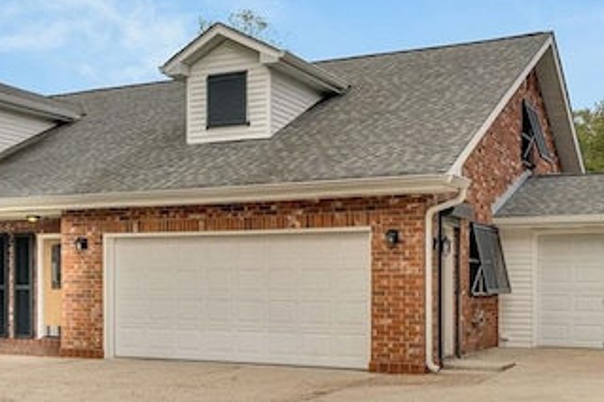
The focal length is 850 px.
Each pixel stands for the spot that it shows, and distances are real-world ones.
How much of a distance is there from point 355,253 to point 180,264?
313 cm

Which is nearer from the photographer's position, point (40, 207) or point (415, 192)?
point (415, 192)

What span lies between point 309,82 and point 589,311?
648 cm

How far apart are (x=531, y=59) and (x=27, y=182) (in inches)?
377

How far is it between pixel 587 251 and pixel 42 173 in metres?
10.2

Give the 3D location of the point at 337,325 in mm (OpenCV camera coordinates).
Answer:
(523, 1815, 12653)

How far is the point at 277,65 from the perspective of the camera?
14.9 metres

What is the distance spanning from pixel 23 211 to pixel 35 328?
9.32 feet

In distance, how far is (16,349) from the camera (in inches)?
615

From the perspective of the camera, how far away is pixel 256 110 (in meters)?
15.1

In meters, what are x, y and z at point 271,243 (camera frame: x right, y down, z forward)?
(-0.47, 0.66, 13.28)

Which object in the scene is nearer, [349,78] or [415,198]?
[415,198]

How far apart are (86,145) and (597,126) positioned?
26.7 meters

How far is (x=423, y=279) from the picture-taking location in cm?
1186

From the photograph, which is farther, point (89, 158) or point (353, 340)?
point (89, 158)

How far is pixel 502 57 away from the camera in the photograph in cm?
1607

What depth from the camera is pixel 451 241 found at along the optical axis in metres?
13.6

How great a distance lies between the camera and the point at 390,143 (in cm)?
1303

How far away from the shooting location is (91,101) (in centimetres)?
2096

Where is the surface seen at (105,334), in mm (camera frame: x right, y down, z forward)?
(-3328, 2250, 14413)

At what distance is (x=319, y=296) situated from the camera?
1282 cm
